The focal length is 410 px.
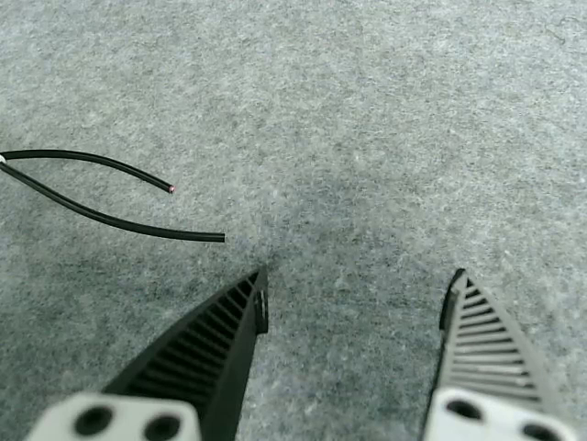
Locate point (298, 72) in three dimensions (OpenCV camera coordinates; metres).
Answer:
(0.004, -0.097, 0.271)

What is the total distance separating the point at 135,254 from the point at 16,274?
58mm

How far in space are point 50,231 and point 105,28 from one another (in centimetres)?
15.7

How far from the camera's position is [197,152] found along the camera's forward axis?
0.24 metres

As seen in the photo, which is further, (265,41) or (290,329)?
(265,41)

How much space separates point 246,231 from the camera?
0.716ft

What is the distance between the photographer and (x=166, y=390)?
3.22 inches

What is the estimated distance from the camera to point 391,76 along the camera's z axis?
269 millimetres

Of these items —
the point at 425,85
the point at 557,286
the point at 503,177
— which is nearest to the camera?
the point at 557,286

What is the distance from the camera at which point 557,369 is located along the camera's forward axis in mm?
188

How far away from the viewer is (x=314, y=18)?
0.29 meters

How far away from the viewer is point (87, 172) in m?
0.24

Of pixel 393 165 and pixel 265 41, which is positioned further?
pixel 265 41

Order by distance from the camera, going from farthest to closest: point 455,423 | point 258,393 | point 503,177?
point 503,177, point 258,393, point 455,423

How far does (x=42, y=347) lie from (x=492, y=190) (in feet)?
0.79

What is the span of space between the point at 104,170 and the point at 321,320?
0.15 metres

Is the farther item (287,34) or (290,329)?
(287,34)

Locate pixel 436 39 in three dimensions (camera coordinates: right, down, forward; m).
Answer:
(0.098, -0.124, 0.285)

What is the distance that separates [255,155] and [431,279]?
0.12 m

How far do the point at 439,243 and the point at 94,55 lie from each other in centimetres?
25.0

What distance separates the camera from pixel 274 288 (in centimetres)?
20.4

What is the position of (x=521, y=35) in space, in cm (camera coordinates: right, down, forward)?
(15.8, -12.9, 28.8)

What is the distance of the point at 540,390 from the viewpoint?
3.06 inches
